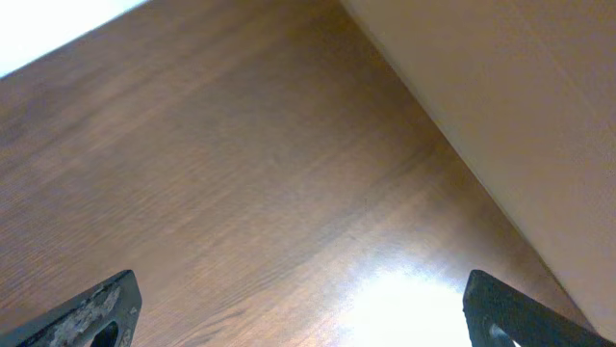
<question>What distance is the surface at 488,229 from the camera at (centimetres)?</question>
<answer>The depth is 45.4 centimetres.</answer>
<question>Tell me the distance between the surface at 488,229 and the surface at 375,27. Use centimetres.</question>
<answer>Best guess: 34.0 centimetres.</answer>
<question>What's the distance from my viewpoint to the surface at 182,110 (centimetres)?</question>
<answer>Roughly 41.9 centimetres.</answer>
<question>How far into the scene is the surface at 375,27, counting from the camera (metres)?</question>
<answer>0.458 metres or so.</answer>
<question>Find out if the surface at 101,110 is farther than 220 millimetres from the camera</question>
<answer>Yep.</answer>
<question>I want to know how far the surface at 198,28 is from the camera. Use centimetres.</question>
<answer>Estimated at 44.1 centimetres.</answer>
